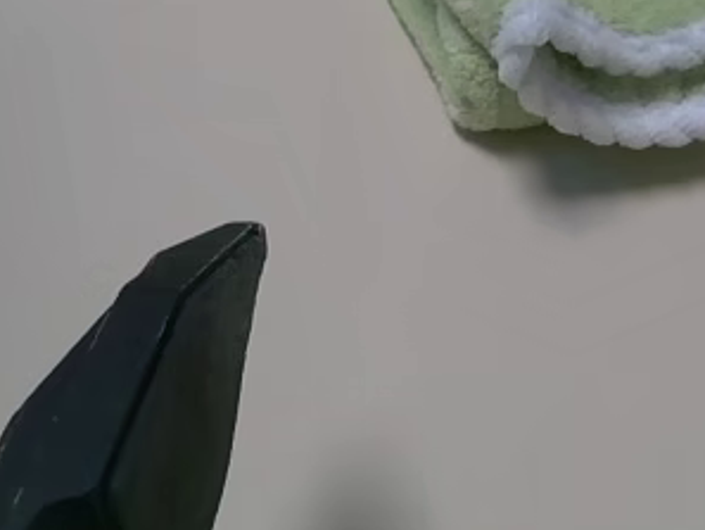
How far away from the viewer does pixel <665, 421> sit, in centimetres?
21.2 cm or so.
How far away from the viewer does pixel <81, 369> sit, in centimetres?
9.9 cm or so.
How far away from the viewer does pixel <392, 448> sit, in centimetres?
21.0 cm or so.
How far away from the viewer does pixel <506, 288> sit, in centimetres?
23.4 cm or so.
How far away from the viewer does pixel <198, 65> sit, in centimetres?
27.8 cm or so.
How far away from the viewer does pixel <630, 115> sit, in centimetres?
22.7 cm or so.
